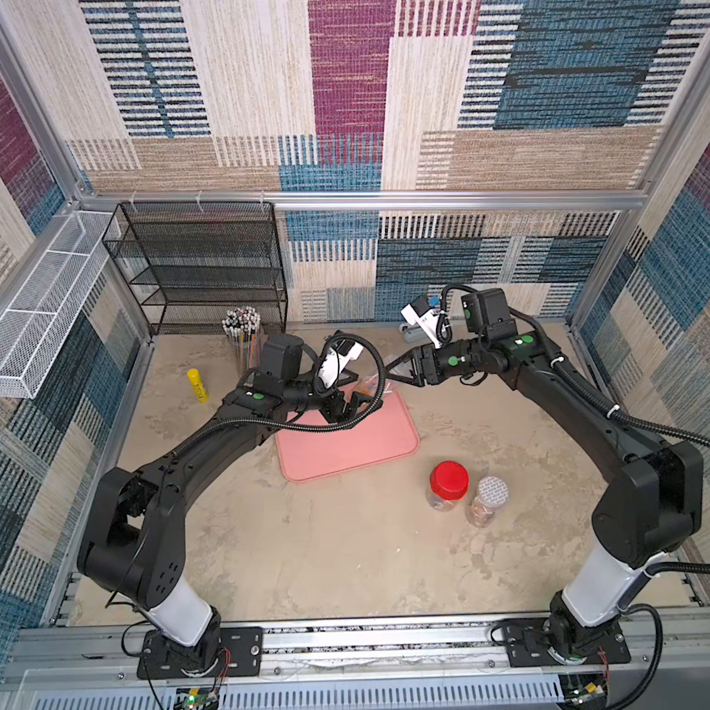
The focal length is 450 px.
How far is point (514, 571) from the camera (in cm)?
83.2
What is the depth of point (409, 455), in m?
0.978
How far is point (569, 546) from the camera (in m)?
0.866
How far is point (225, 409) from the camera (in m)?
0.624
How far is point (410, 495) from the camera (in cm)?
93.3
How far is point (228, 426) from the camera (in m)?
0.579
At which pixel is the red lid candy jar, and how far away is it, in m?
(449, 480), 0.851 m
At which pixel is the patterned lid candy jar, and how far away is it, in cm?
(493, 492), 80.5 cm
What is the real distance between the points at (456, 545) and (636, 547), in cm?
42.5
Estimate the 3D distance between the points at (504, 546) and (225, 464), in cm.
58.7
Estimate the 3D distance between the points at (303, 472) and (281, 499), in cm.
7.0
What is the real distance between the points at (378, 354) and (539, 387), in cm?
21.7
